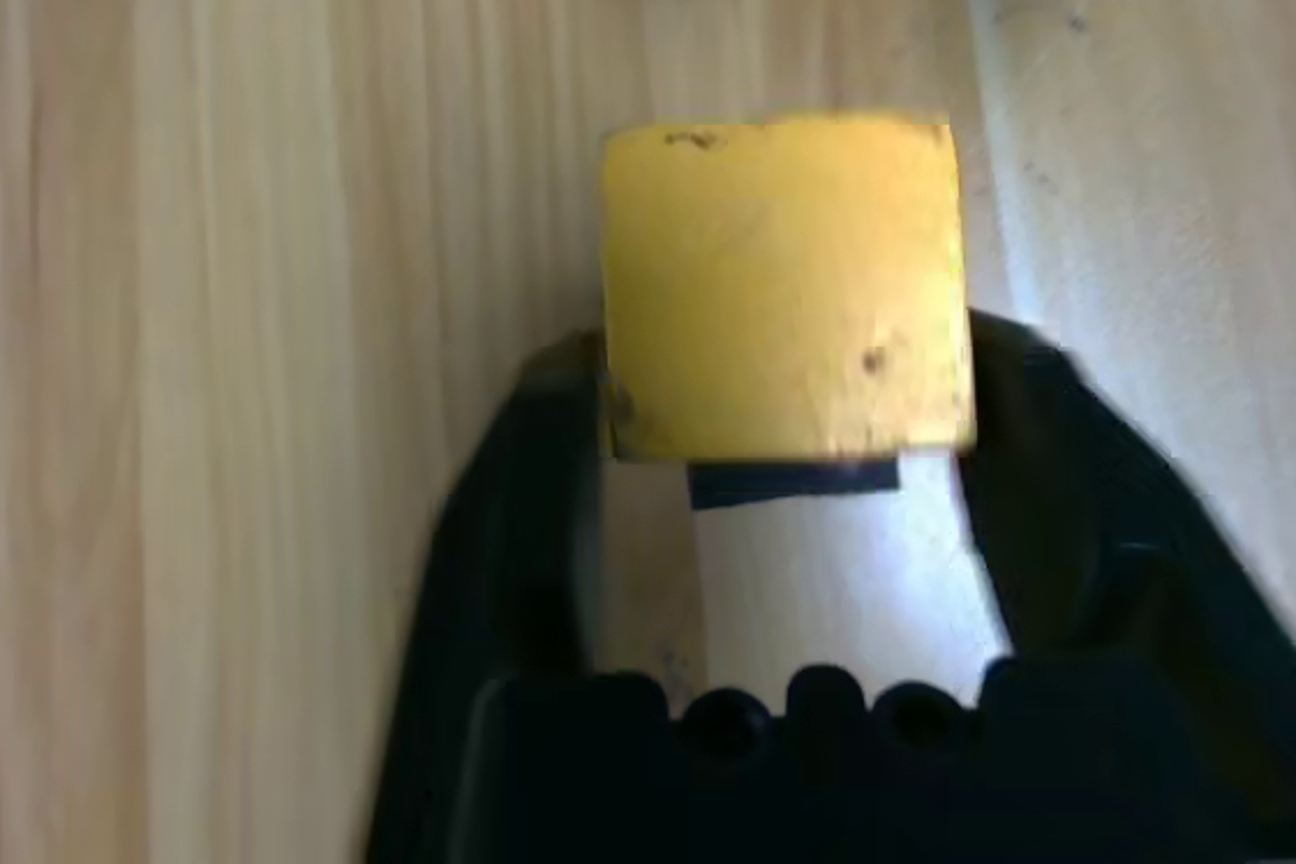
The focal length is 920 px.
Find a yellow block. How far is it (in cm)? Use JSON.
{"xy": [784, 287], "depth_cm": 10.5}
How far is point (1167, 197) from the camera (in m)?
0.213
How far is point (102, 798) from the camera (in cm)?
21.5
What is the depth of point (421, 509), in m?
0.216
